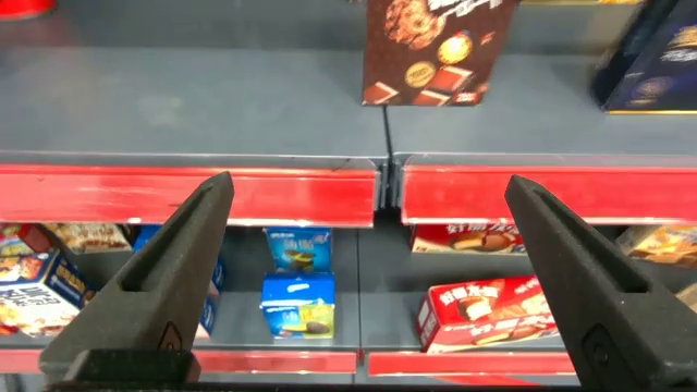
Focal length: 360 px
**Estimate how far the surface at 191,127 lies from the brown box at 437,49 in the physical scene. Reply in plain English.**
Approximately 0.175 meters.

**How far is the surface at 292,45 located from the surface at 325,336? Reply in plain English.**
approx 0.411 meters

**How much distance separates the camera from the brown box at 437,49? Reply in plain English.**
The brown box at 437,49 sits about 0.226 meters away.

